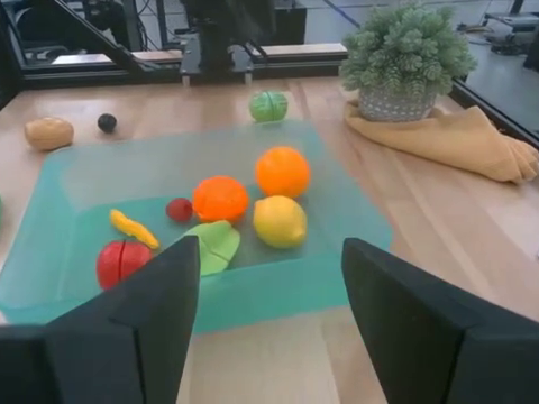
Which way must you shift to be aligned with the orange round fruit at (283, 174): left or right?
right
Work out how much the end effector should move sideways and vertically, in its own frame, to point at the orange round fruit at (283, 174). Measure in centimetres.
3.4cm right and 4.3cm down
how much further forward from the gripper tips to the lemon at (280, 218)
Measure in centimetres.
17.8cm
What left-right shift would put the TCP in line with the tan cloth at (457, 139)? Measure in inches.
9.6in right
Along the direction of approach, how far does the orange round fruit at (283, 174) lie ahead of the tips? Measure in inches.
9.2in
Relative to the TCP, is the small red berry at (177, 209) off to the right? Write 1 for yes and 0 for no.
0
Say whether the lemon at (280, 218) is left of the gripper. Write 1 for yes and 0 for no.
0
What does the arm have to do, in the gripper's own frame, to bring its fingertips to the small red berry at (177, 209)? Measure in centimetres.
6.6cm left, 7.5cm down and 22.4cm forward
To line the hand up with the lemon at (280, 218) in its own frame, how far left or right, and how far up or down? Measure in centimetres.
2.5cm right and 6.4cm down
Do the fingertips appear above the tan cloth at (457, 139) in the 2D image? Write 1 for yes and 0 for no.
0
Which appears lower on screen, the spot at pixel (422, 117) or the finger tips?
the finger tips
